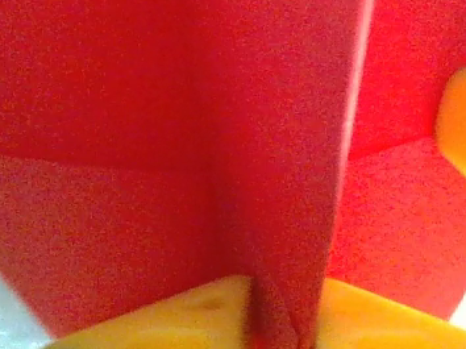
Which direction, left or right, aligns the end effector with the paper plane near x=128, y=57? With the gripper as reference, the paper plane near x=128, y=57 sits to the left.
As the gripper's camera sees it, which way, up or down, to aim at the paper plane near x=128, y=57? The gripper, to aim squarely at the paper plane near x=128, y=57, must move in the image up.
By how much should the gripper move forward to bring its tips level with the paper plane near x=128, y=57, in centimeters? Along where the gripper points, the separation between its tips and the paper plane near x=128, y=57 is 2 cm.
